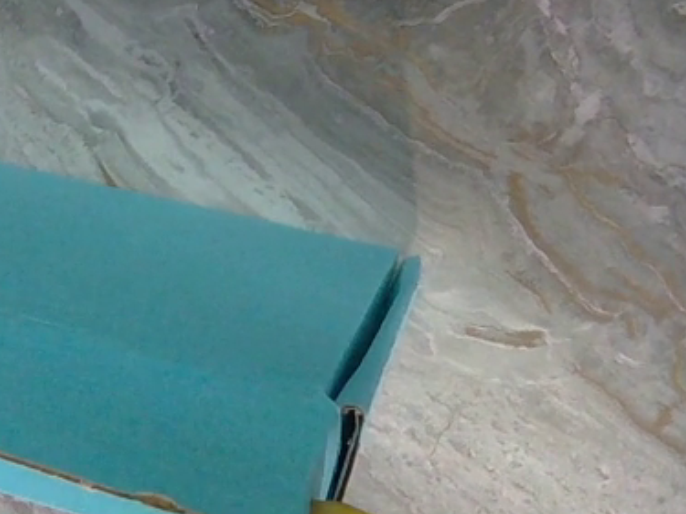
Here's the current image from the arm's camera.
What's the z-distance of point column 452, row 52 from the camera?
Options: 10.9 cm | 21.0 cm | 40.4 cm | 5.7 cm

21.0 cm

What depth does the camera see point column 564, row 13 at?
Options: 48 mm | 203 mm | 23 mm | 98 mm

203 mm

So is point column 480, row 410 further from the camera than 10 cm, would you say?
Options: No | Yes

Yes

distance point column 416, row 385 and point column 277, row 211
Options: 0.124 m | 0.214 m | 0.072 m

0.072 m

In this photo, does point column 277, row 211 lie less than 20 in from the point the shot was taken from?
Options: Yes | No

Yes

